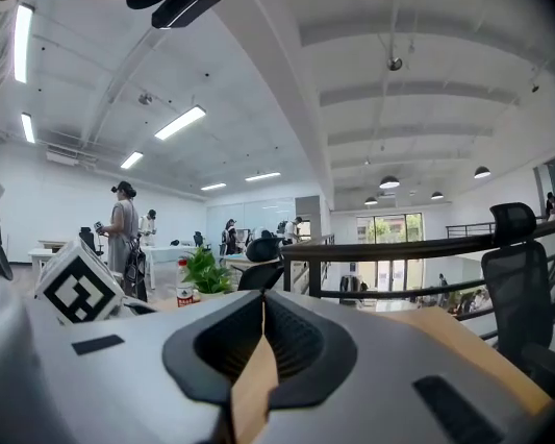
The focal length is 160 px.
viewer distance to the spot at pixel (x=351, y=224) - 731.5 centimetres.
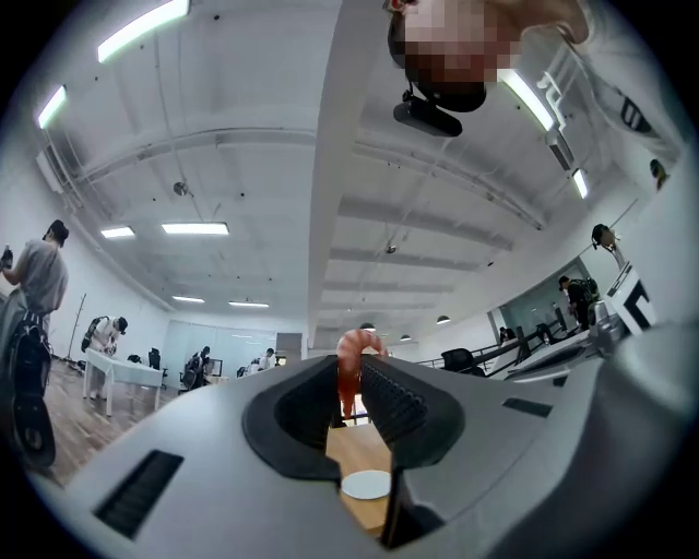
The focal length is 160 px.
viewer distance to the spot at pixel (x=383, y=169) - 226.1 centimetres.
